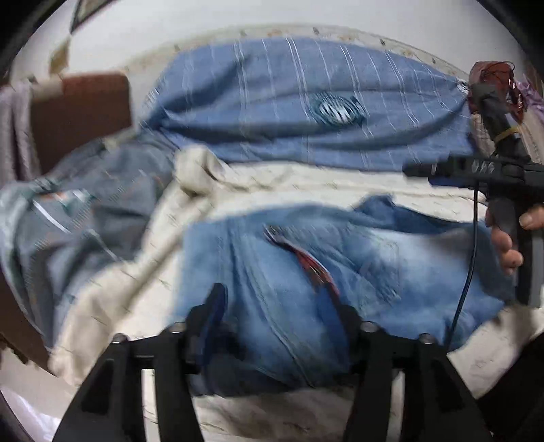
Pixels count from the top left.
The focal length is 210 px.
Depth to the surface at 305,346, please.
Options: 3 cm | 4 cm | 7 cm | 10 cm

10 cm

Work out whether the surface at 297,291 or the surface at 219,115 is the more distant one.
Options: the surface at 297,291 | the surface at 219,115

the surface at 219,115

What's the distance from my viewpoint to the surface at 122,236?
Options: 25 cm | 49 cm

25 cm

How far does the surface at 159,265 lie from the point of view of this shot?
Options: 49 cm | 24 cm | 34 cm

24 cm

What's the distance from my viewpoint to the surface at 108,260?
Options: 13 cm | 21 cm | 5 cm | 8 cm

21 cm

